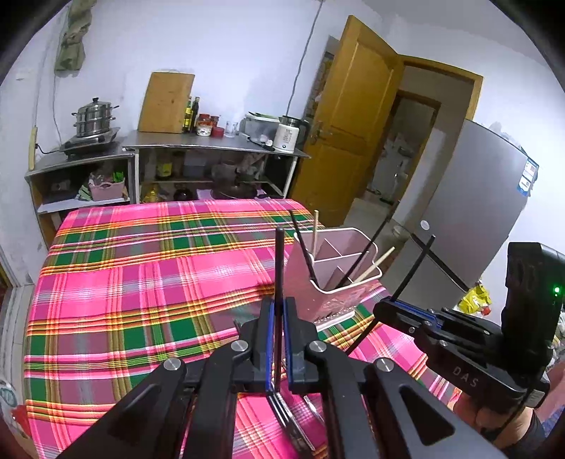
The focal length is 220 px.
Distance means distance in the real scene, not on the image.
dist point [213, 148] to point [351, 370]	124 cm.
dist point [298, 366] to point [393, 112]	378 cm.
dist point [345, 83] to point [200, 172]	127 cm.
point [213, 148] camera distance	107 cm.
